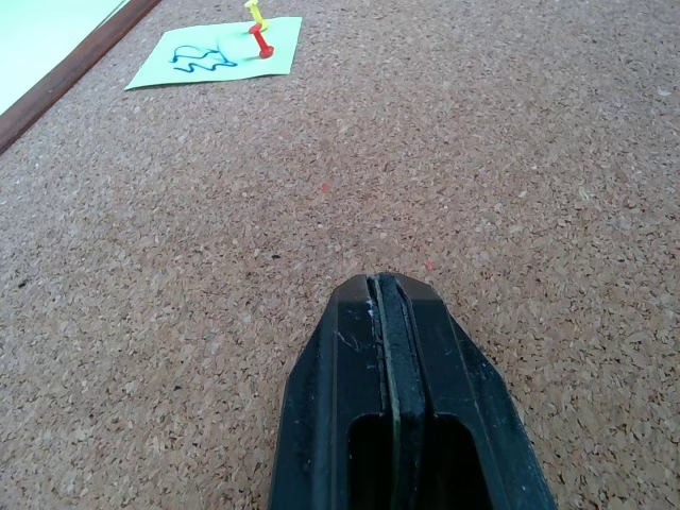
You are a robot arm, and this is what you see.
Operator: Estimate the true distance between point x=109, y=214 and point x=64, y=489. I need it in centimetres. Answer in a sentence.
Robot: It comes to 8.6 cm.
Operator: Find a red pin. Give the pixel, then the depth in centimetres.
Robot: x=260, y=44, 18.7 cm
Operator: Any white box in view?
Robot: No
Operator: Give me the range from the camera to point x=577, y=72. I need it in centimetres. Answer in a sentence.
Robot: Its depth is about 15.5 cm.
